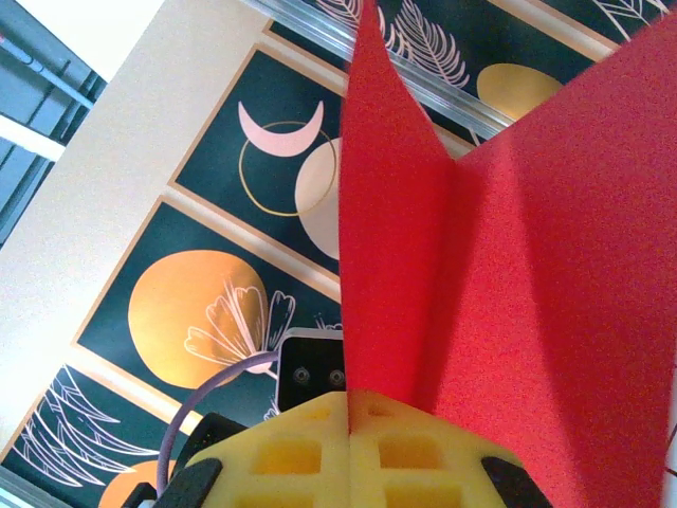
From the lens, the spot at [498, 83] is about 0.70m away.
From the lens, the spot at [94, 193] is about 0.80m away.
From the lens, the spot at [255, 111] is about 0.81m away.
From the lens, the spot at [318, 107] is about 0.81m away.
